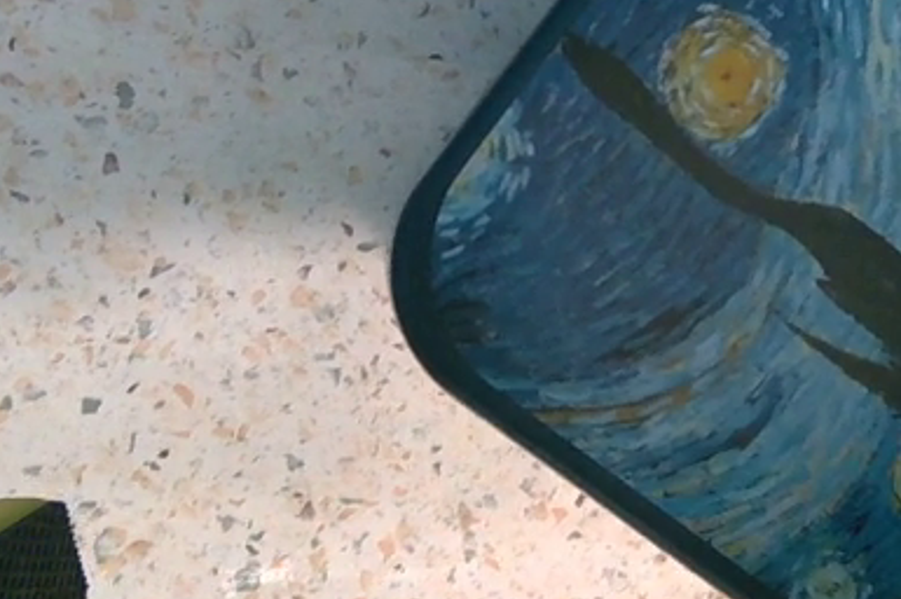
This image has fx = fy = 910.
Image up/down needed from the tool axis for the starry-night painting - Up
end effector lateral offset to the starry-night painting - 3.2 cm right
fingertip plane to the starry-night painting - 1.4 cm
